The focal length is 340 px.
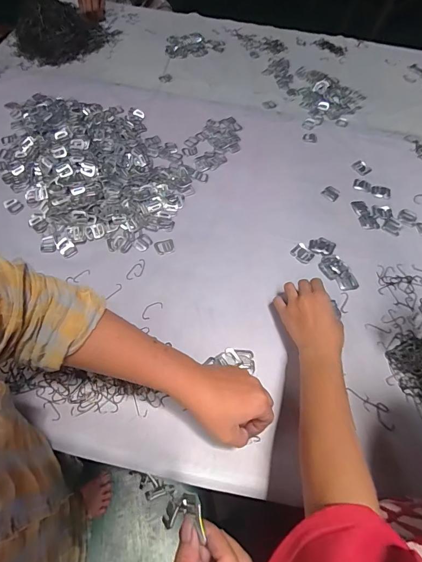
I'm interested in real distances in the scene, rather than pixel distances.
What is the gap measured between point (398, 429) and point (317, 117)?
0.67m

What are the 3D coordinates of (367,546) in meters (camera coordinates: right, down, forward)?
(0.094, 0.164, 0.247)

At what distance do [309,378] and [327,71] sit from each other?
0.88m

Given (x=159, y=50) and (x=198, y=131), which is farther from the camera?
(x=159, y=50)

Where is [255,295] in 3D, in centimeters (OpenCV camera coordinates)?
(6.7, 2.0, 57.0)

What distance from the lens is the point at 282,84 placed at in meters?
0.87

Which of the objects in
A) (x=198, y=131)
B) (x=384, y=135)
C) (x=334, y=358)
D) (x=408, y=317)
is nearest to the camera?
(x=334, y=358)

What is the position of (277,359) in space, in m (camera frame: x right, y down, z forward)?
(0.092, 0.111, 0.528)

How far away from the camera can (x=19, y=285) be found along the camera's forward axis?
28.5 centimetres

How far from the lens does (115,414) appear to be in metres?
0.45

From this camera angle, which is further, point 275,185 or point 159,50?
point 159,50

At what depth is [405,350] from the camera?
1.814 feet

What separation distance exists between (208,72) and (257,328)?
0.70 metres

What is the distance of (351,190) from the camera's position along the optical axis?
0.72m

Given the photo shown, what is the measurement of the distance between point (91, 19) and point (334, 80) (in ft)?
2.37

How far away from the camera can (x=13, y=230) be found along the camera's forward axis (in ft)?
1.75

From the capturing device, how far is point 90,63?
79.7cm

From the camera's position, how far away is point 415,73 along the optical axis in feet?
3.23

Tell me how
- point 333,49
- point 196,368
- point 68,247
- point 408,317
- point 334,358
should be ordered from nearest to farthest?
point 196,368 < point 334,358 < point 68,247 < point 408,317 < point 333,49

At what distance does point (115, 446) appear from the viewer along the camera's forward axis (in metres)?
0.43

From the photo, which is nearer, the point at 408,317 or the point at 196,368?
the point at 196,368

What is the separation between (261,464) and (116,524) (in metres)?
0.80

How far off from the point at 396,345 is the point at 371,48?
0.96 metres
